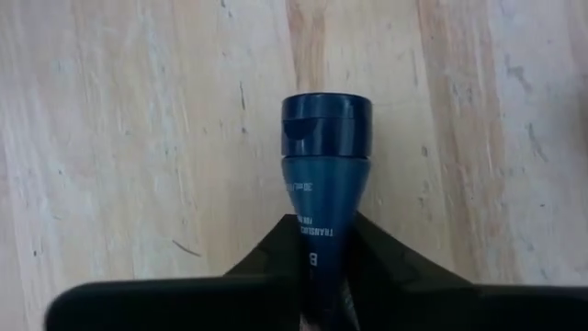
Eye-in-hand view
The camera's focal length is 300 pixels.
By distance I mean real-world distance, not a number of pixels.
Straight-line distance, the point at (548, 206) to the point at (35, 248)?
21.0 centimetres.
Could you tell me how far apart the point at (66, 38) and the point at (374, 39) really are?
13.0 centimetres.
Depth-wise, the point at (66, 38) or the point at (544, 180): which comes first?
The point at (544, 180).
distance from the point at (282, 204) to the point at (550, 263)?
9.7 centimetres.
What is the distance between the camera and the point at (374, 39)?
10.8 centimetres.
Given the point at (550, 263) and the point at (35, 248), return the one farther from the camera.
The point at (35, 248).
